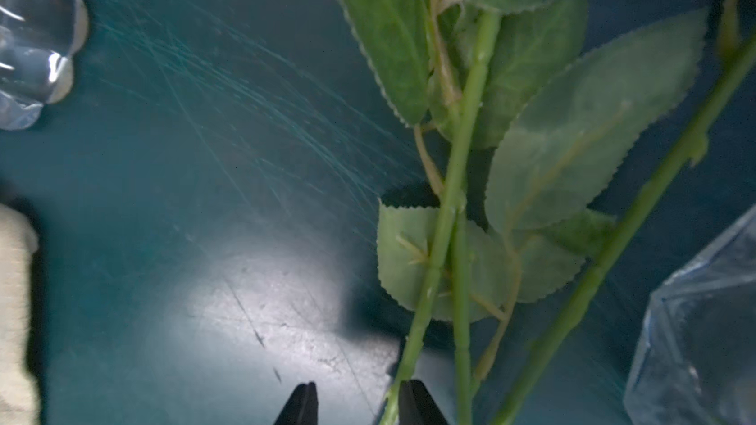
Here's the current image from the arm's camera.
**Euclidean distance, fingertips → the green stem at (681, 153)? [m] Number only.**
0.123

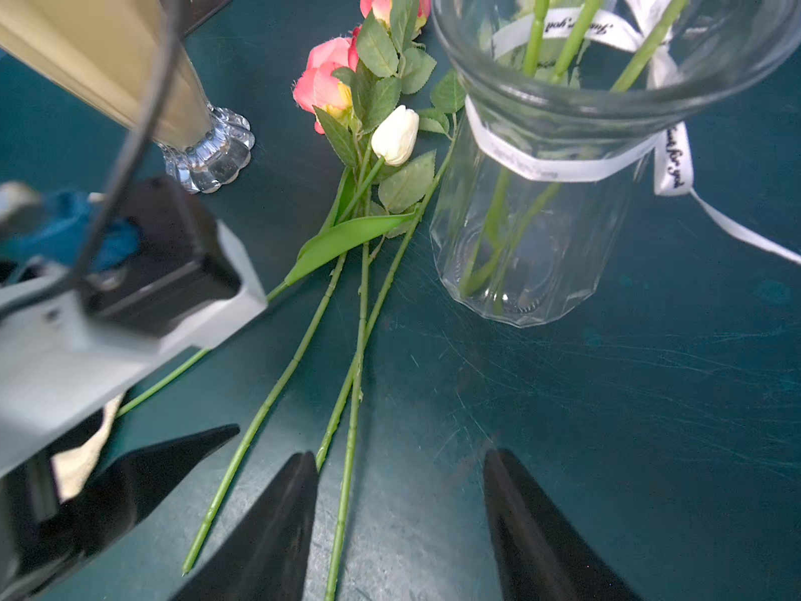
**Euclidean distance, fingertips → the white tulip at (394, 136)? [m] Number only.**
0.245

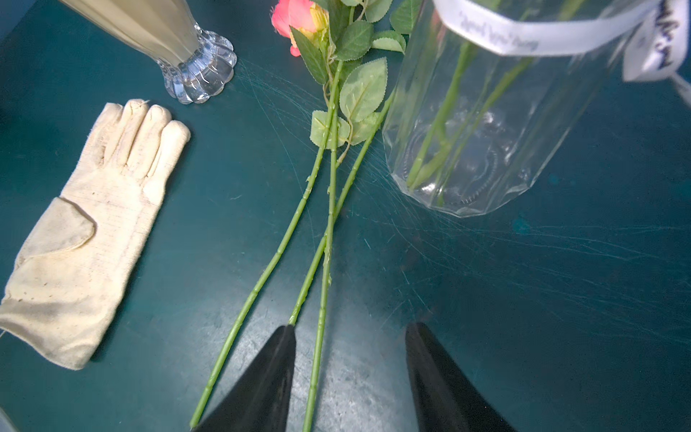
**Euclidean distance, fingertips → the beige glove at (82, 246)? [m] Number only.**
0.319

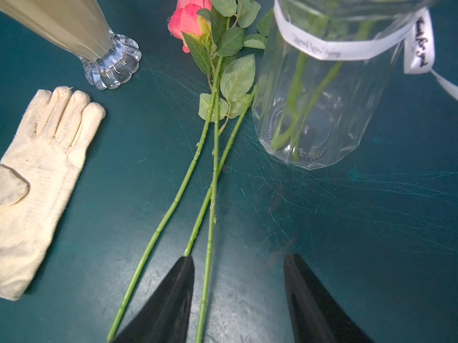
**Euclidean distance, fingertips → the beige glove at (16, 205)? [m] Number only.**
0.332

